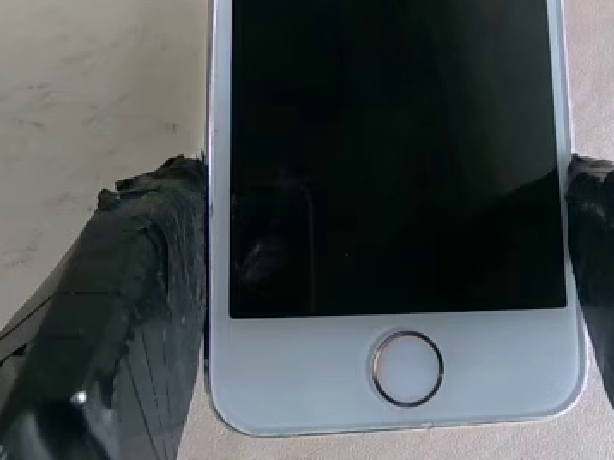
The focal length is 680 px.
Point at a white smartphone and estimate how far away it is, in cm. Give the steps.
Location: (388, 66)
Opposite edges: (210, 78), (566, 78)
Apparent size = 566 - 210 = 356 px
Actual size: about 5.4 cm
Depth = focal length * actual size / apparent size = 680 * 5.4 / 356 = 10.3 cm
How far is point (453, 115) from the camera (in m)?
0.099
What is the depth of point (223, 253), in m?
0.092
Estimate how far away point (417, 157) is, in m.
0.097
